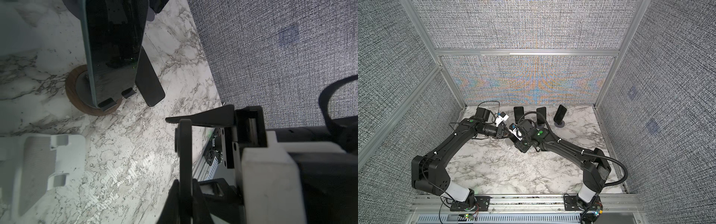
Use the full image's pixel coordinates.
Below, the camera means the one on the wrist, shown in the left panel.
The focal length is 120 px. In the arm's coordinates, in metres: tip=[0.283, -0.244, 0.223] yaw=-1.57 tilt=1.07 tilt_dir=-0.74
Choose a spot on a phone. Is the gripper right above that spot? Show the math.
Phone: pixel (184, 151)
Where the gripper would land: (90, 165)
Offset right in the picture ~ -0.012 m, ignoring height (the point only appears right of the landing spot because of the viewpoint)
Offset up in the picture ~ 0.025 m
Picture right, in the arm's axes = (cos(yaw), sin(yaw)) = (cos(-1.57), sin(-1.57)) = (0.001, -1.000)
Picture up, in the arm's axes = (-sin(yaw), cos(yaw)) = (1.000, 0.001)
Move = offset right * picture right + offset up * picture up = -0.012 * (0.001, -1.000) + 0.025 * (1.000, 0.001) = (0.025, 0.012) m
Target = tip + move = (0.283, -0.244) + (0.025, 0.012) = (0.308, -0.232) m
Length of the move = sqrt(0.025**2 + 0.012**2) = 0.028 m
Lined up (within 0.02 m)? 0.028 >= 0.02, so no
